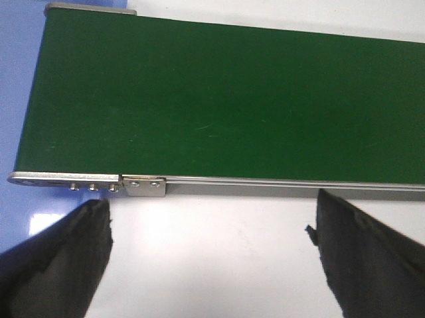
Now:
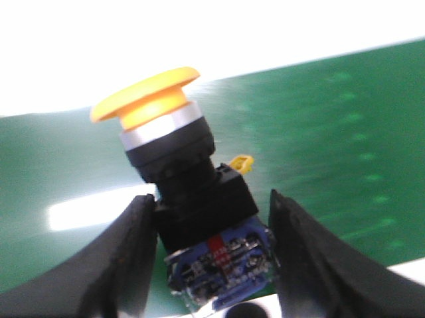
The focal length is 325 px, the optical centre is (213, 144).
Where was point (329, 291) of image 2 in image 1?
on the gripper
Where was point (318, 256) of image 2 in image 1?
on the gripper
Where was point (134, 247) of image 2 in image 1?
on the gripper
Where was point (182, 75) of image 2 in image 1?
out of view
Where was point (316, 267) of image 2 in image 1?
on the gripper
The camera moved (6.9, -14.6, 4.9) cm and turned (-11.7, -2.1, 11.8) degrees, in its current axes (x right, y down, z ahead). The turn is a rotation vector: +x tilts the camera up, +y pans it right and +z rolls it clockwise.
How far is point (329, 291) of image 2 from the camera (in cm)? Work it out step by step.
Same point in image 1: it moves with the camera, so can't triangulate
Depth by eye ≈ 7.3 cm
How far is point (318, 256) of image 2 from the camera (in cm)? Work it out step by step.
Same point in image 1: it moves with the camera, so can't triangulate
Depth by eye ≈ 8.2 cm
